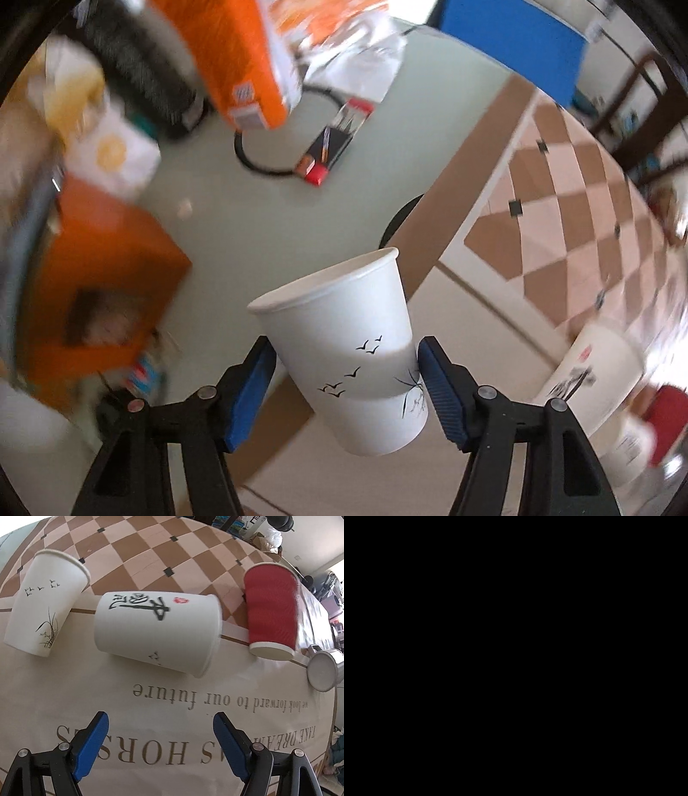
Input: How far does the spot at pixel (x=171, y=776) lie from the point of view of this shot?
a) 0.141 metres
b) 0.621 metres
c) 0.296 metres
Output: a)
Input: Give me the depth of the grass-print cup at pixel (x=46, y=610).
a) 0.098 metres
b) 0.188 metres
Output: a)
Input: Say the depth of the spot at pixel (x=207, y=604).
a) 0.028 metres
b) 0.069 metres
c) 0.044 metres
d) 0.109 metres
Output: d)
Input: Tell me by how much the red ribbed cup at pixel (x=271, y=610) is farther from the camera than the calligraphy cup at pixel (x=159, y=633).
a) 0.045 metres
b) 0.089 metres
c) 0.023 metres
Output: a)
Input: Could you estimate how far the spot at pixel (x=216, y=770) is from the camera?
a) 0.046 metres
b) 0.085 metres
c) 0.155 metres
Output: c)
